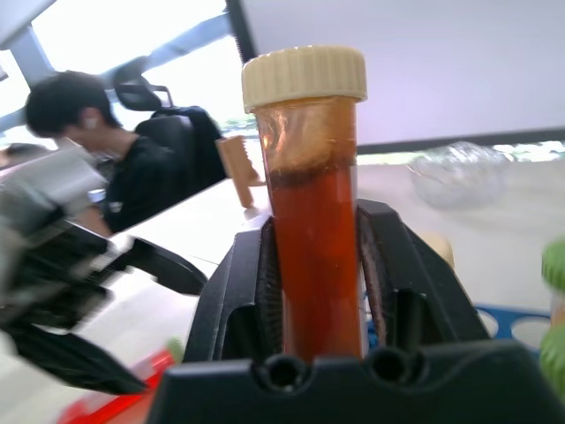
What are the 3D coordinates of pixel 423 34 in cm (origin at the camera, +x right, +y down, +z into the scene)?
(25.3, -31.3, 60.4)

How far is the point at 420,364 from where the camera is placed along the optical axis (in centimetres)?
5.6

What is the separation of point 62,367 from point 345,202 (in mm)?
193

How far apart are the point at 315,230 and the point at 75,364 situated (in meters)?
0.18

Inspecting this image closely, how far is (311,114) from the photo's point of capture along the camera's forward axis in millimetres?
80

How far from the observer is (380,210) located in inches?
3.68

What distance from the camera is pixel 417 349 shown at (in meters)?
0.06

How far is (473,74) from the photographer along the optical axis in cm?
58.2

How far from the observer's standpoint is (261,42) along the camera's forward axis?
2.691 ft

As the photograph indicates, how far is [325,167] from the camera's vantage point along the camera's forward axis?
84mm

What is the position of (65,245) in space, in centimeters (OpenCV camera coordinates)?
(-11.4, 1.7, 18.5)

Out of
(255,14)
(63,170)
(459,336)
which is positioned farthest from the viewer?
(255,14)

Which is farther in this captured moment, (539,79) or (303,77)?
(539,79)

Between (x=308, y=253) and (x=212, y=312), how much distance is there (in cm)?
3.2

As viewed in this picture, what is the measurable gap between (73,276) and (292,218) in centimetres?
16.0

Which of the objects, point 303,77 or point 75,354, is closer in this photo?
point 303,77

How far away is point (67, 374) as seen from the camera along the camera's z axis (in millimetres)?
194

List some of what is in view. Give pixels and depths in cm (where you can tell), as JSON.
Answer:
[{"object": "maroon tube", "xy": [311, 238], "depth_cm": 8.9}, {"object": "person", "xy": [105, 159]}]
